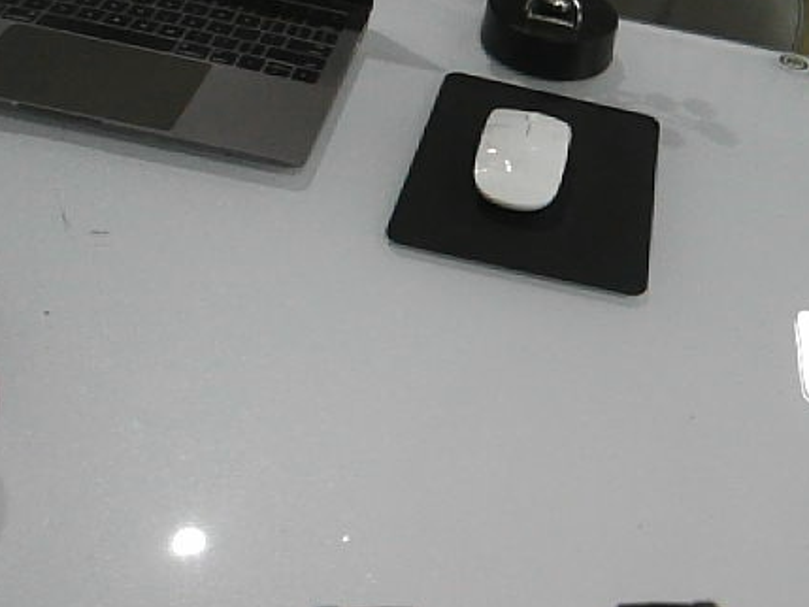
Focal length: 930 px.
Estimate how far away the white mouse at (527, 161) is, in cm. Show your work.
Physical size: about 5.8 cm
Edges: (477, 149), (563, 170)
Size in pixels = sqrt((563 - 477)^2 + (170 - 149)^2) = 89 px
Depth = focal length * physical size / size in pixels = 930 * 5.8 / 89 = 60.6 cm
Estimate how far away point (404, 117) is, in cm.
65.4
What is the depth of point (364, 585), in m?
0.413
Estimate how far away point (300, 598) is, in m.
0.404
